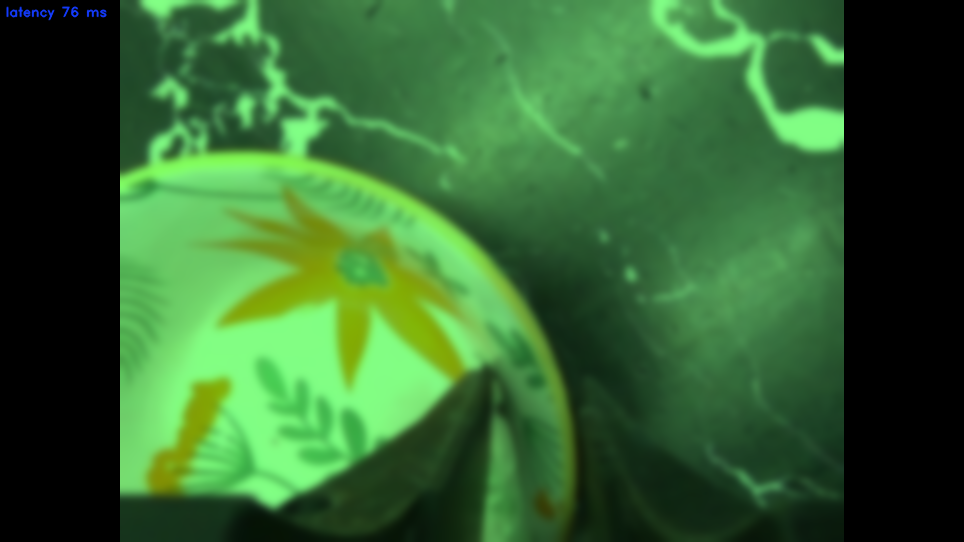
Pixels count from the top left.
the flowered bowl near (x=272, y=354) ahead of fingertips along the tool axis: 0.9 inches
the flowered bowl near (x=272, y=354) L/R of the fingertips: left
